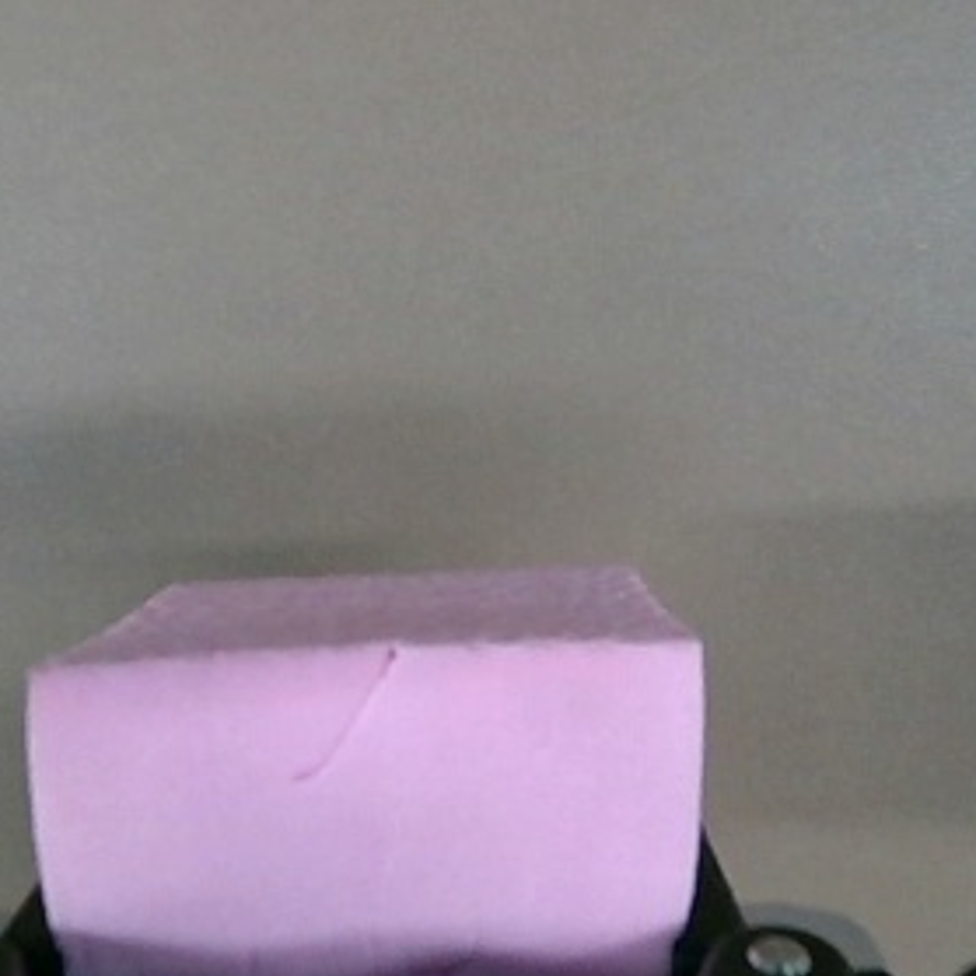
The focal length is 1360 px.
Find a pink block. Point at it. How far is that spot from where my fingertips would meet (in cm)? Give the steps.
Where the fingertips would meet: at (398, 827), depth: about 16.4 cm
Pink block: at (365, 827), depth: about 11.6 cm
Forward = object depth - fingertip depth = 11.6 - 16.4 = -4.8 cm
Right of the fingertips: about 0.0 cm
Down from the fingertips: about -1.7 cm
Total distance = sqrt(forward^2 + right^2 + down^2) = sqrt((-4.8)^2 + 0.0^2 + (-1.7)^2) = 5.1 cm
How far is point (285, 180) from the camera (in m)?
0.299
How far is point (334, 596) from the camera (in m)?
0.151
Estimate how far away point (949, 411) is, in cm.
28.3
